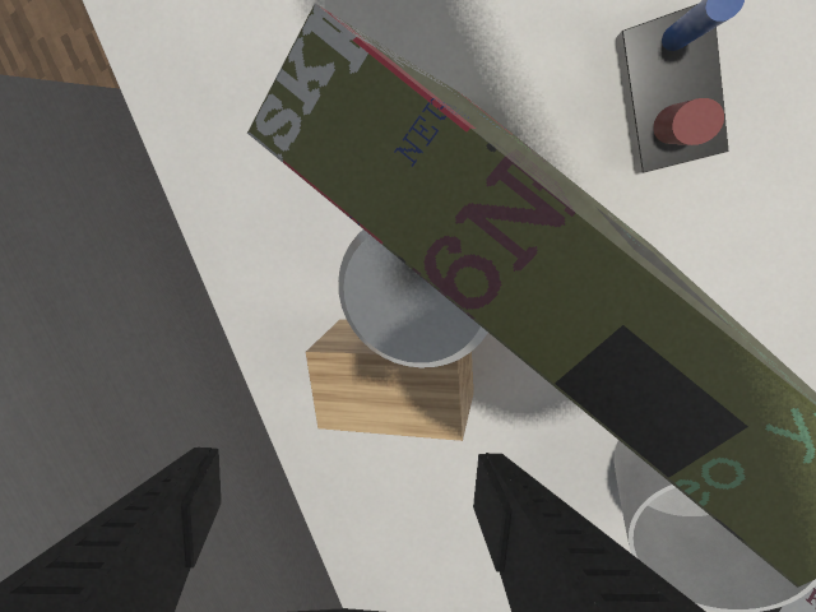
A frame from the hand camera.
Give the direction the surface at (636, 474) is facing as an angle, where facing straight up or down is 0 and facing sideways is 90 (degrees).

88°

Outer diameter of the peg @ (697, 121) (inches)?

0.7in

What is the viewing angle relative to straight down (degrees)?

23°

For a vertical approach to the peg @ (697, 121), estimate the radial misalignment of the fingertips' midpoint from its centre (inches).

5.3in

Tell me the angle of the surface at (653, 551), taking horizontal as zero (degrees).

88°

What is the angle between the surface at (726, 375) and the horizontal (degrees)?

0°

